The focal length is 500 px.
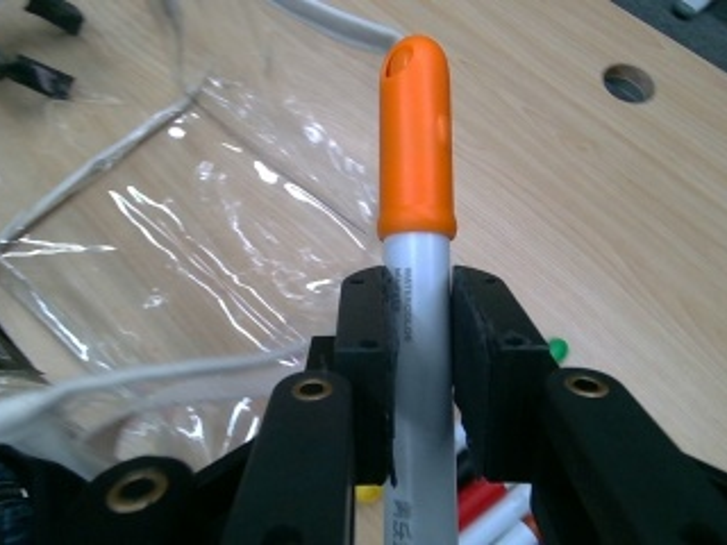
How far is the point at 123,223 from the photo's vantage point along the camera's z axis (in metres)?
0.362

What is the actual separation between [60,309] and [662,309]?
420 millimetres

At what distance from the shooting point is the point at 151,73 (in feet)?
1.402

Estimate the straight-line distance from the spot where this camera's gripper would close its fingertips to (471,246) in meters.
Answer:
0.267

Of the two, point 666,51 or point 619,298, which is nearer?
point 619,298

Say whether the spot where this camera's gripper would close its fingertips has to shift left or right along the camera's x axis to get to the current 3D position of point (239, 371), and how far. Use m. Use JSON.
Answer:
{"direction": "left", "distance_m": 0.092}

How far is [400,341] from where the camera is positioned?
0.325ft

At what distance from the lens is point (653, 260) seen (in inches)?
14.53

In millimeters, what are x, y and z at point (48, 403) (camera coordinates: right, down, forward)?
(-191, 79, 303)

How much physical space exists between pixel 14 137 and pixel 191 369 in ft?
0.800

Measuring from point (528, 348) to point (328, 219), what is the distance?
1.003 feet

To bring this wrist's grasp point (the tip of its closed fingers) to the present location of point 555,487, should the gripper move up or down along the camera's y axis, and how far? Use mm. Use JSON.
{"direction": "down", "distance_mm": 23}

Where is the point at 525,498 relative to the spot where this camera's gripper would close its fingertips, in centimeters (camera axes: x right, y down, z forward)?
(8.3, 12.6, 17.3)

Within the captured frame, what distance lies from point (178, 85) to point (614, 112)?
15.00 inches

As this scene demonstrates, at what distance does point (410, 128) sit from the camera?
117 millimetres

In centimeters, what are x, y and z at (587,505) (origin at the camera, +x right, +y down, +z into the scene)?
(2.6, 2.7, 5.5)

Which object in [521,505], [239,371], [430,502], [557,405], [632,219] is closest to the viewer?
[557,405]

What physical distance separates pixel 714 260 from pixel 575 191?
116mm

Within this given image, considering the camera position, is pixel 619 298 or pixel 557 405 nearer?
pixel 557 405

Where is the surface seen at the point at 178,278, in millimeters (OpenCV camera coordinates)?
(-128, 4, 346)

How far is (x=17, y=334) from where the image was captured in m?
0.324

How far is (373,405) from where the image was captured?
2.99 inches

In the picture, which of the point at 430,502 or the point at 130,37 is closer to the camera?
the point at 430,502

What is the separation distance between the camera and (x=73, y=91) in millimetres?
414

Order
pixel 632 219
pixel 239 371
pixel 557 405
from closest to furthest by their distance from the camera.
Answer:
pixel 557 405 < pixel 239 371 < pixel 632 219

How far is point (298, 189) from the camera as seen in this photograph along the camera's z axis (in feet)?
1.247

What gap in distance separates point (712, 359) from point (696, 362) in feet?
0.040
